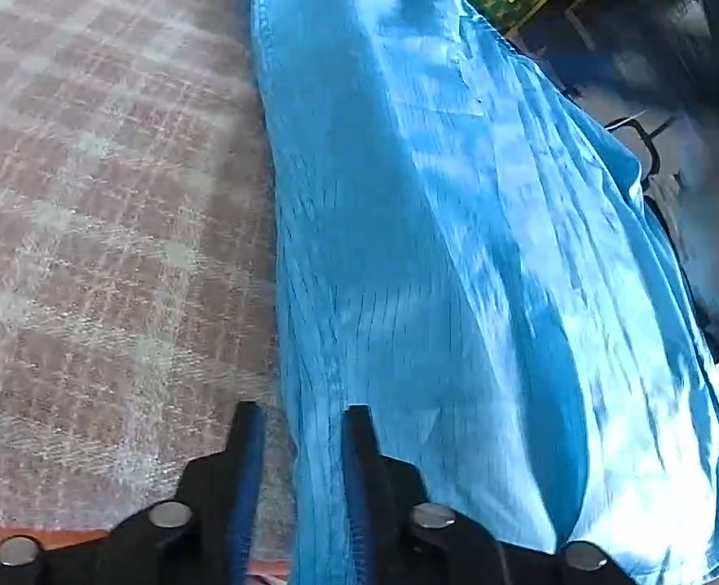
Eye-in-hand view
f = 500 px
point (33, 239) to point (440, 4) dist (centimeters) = 45.8
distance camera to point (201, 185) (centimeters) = 19.8
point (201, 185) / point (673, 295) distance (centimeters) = 56.5
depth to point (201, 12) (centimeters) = 26.7
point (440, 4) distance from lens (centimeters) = 44.9
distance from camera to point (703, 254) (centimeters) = 66.8
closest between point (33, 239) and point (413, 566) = point (413, 566)
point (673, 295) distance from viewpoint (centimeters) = 53.0
